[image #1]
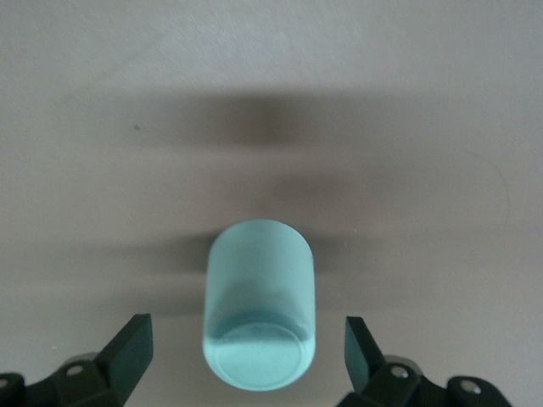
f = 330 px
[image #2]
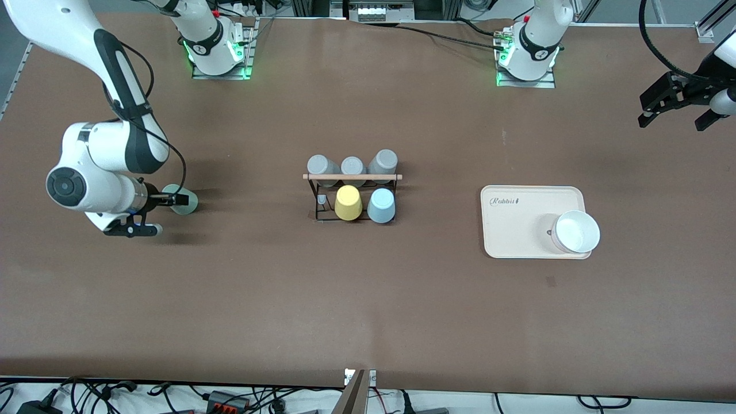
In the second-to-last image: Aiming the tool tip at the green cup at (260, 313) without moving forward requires 0.5 centimetres to the right and 1.0 centimetres up.
